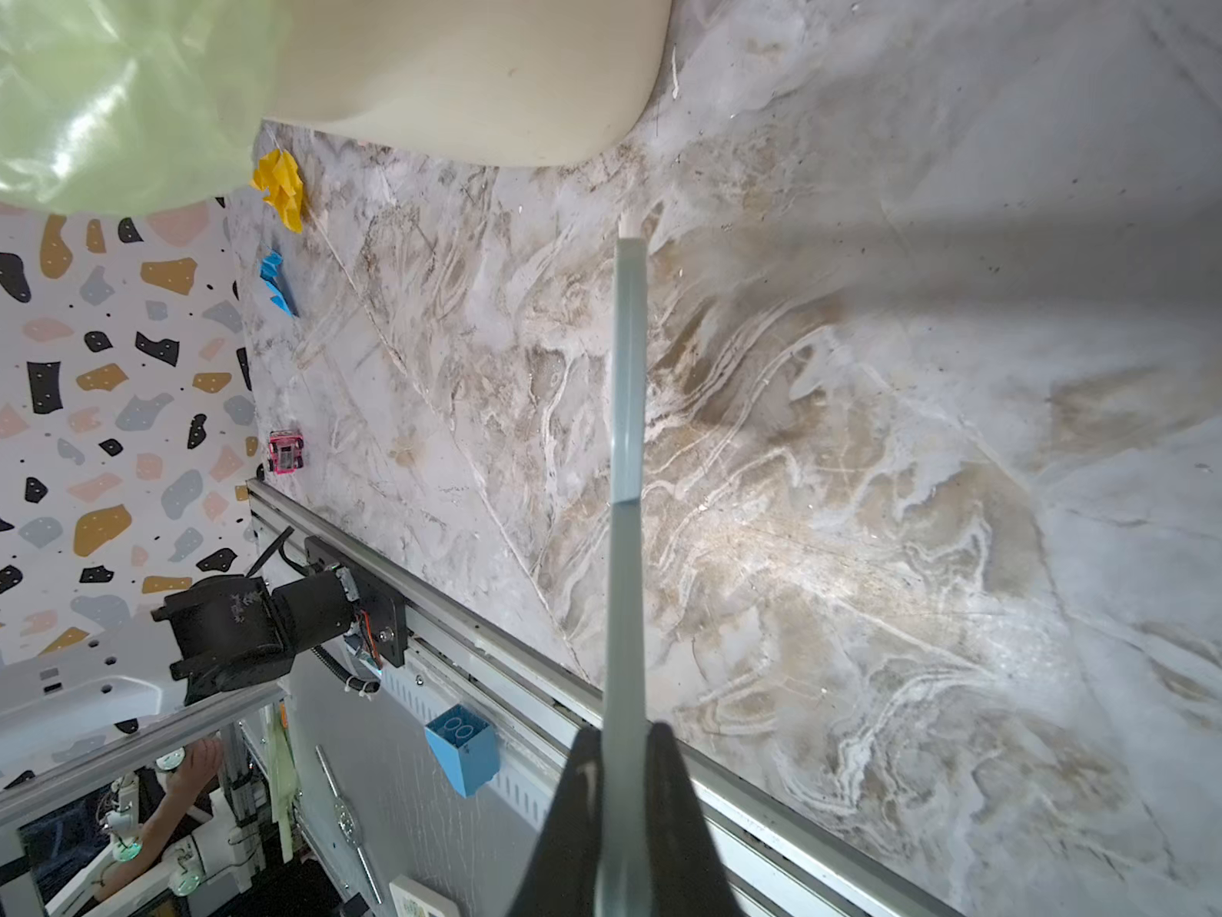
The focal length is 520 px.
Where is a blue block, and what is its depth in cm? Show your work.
Position in the image: (463, 738)
Edge pixels: (444, 713), (487, 780)
Size in the image = √((487 - 444)² + (780 - 713)²) = 80 px
Real size ≈ 5.9 cm
Depth = focal length × real size / size in the image = 520 × 5.9 / 80 = 38.4 cm
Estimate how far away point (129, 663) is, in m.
0.39
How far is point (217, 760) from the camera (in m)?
1.12
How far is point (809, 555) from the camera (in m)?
0.22
